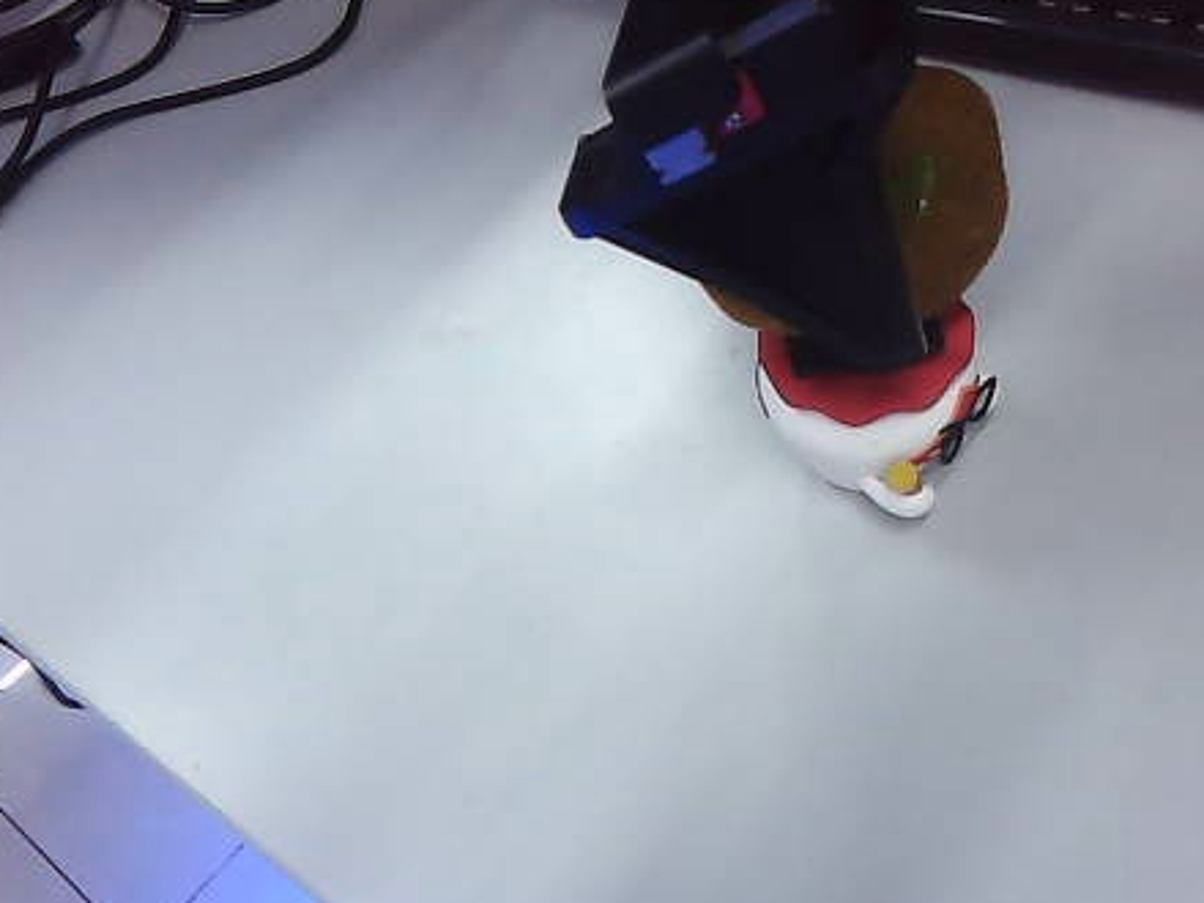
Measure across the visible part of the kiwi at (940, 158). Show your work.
Actual size ~ 4.7 cm
Opposite edges: (928, 70), (960, 298)
Apparent size = sqrt((960 - 928)**2 + (298 - 70)**2) = 230 px
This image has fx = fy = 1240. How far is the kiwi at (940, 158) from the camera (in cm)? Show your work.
Distance = focal length * actual size / apparent size = 1240 * 4.7 / 230 = 25.3 cm
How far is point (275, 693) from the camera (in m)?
0.329
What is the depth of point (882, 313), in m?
0.248
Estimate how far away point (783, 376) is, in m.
0.293
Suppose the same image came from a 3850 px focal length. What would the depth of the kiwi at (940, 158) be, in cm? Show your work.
Distance = focal length * actual size / apparent size = 3850 * 4.7 / 230 = 78.7 cm
